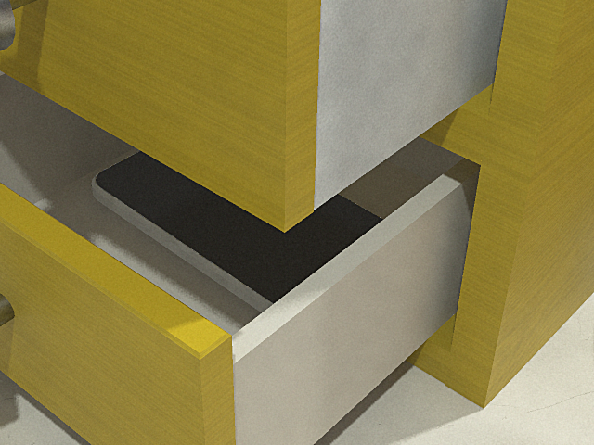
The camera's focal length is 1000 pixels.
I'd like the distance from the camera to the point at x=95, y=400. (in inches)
approximately 12.6 in

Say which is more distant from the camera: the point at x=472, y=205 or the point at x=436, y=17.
the point at x=472, y=205

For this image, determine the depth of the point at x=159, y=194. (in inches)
approximately 17.1 in

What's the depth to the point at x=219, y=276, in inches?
approximately 15.7 in

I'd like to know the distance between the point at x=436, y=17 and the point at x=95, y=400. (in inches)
approximately 6.3 in

